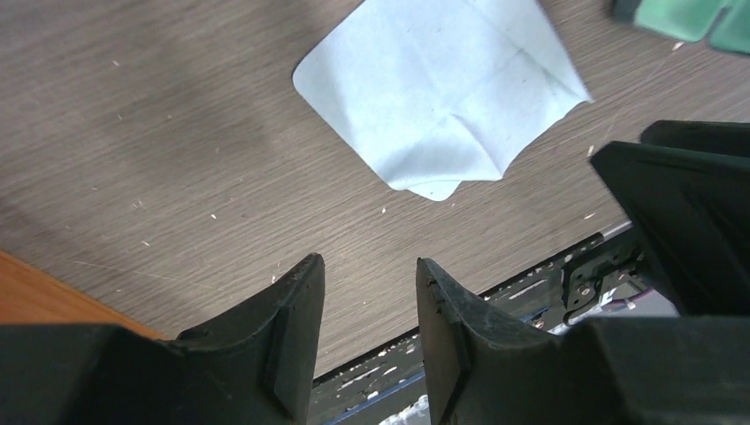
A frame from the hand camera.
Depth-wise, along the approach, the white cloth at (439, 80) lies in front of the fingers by 3.8 inches.
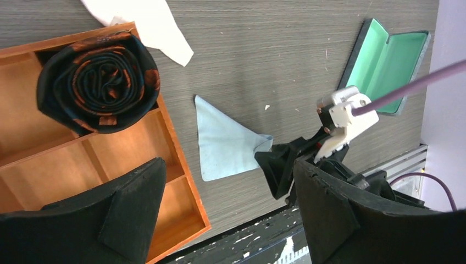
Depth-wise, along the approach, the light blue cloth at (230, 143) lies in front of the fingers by 5.4 inches.
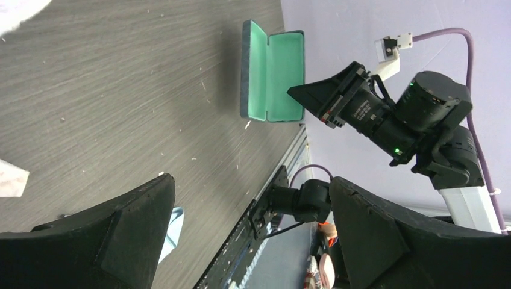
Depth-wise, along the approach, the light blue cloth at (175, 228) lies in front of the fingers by 2.3 inches.
